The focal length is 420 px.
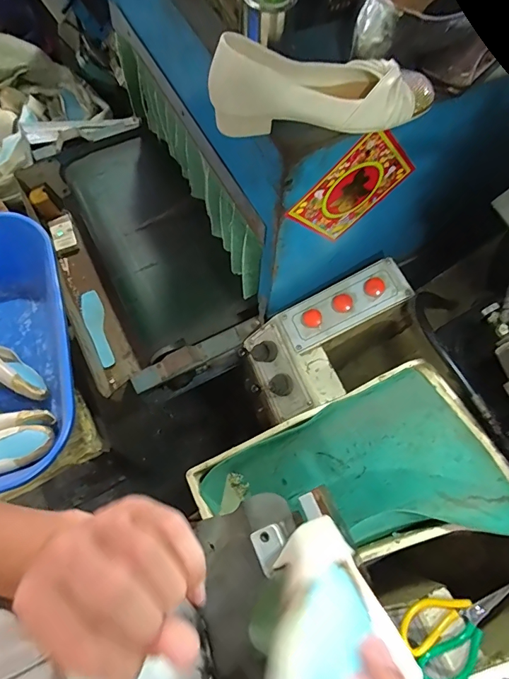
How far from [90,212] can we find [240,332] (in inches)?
19.30

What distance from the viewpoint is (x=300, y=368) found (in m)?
0.76

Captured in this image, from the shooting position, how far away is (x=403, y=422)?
0.62 metres

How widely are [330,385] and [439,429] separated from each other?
201mm

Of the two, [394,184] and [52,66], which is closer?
[394,184]

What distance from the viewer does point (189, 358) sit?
2.684ft

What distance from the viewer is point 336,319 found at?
0.74m

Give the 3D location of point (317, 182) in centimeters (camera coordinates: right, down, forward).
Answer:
(7.9, -19.9, 52.7)

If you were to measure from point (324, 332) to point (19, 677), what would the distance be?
610mm

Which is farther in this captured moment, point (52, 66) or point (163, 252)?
point (52, 66)

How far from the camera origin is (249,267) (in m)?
0.77

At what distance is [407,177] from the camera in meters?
0.63

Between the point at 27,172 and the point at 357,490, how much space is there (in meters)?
1.07

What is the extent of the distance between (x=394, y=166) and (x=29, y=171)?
35.86 inches

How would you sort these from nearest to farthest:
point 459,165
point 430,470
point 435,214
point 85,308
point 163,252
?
point 430,470
point 459,165
point 435,214
point 163,252
point 85,308

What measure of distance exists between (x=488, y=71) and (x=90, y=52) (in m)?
1.33

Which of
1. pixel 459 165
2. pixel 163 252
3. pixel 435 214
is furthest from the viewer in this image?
pixel 163 252

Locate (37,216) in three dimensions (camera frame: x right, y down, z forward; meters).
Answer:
(-0.564, -0.321, 1.085)

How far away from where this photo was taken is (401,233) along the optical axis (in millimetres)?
794

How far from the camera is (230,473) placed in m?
0.80

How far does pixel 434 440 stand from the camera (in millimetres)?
594

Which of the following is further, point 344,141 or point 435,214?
point 435,214

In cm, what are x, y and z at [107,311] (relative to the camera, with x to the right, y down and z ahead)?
(-35.6, -6.8, 101.1)
